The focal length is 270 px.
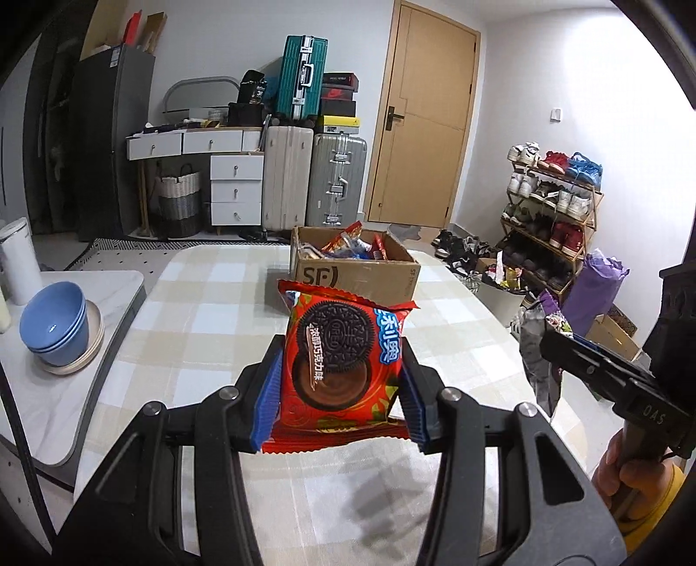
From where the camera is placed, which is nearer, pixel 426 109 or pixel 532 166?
pixel 532 166

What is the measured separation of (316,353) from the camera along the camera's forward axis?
0.10 meters

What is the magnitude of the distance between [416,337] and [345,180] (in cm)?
152.2

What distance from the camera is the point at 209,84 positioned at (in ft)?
4.98

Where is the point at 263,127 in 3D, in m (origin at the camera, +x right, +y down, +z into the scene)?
(-0.512, -0.981, 1.551)

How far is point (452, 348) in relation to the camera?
0.43 m

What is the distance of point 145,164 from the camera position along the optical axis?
146.4 centimetres

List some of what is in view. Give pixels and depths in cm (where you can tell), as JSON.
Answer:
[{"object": "checked tablecloth", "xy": [196, 314], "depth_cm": 42.5}, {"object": "red Oreo packet", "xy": [344, 362], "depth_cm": 9.8}, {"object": "cardboard box", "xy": [355, 270], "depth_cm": 44.7}, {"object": "separate white side table", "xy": [65, 392]}]

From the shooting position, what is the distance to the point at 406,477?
23.4 centimetres

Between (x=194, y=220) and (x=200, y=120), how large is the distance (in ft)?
2.45

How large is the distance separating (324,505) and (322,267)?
13.40 inches

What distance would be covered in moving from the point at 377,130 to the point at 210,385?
7.907ft

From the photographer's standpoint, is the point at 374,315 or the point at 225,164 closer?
the point at 374,315

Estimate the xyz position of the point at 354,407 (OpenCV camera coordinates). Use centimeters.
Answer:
(0.5, 5.2, 9.7)

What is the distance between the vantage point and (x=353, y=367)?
98 millimetres

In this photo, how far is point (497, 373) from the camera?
0.38 m

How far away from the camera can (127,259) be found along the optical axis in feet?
4.42

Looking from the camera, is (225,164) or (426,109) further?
(426,109)
